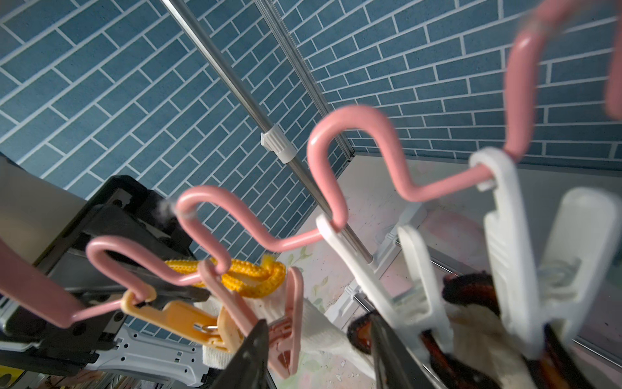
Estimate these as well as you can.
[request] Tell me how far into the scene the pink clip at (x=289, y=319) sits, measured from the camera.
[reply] 4 inches
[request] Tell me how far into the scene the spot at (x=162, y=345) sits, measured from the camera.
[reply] 17 inches
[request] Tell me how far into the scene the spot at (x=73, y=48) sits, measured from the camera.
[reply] 18 inches
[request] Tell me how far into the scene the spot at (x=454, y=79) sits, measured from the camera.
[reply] 19 inches
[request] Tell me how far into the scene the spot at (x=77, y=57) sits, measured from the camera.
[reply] 19 inches
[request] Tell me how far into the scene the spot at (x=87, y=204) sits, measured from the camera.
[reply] 5 inches
